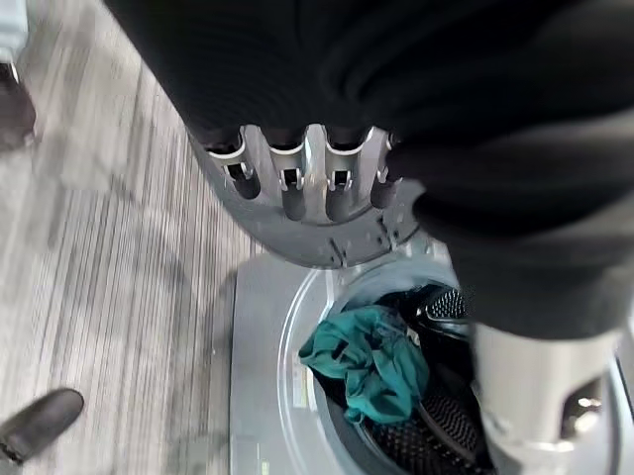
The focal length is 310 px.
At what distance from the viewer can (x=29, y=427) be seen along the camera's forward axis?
0.41 metres

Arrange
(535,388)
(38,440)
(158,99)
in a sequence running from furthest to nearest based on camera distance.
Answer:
(158,99) > (38,440) > (535,388)

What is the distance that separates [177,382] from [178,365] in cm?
3.0

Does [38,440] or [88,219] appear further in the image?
[88,219]

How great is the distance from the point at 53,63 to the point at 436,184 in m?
0.77

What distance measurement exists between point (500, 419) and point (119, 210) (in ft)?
2.15

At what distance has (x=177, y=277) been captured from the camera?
622 millimetres

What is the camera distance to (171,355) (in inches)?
22.88

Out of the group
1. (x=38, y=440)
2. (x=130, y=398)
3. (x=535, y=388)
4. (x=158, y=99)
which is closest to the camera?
(x=535, y=388)

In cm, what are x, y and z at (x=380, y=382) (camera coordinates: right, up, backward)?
(8.9, -19.7, -48.3)

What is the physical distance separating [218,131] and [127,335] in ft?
1.88

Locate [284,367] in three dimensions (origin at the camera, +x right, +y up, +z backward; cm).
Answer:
(-6.8, -19.4, -54.0)

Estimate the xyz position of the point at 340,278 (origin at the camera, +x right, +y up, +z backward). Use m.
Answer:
(0.027, -0.037, -0.507)

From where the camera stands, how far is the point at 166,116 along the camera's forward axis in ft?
2.25

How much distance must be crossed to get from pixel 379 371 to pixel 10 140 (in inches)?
26.80

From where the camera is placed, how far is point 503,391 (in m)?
0.09

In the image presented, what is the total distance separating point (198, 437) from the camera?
0.58 meters

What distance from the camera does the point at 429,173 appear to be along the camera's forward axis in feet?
0.22

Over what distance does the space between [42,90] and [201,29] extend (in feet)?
2.31

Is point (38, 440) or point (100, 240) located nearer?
point (38, 440)

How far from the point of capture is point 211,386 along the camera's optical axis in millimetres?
621

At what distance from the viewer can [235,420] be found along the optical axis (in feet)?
1.97

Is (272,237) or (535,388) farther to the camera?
(272,237)
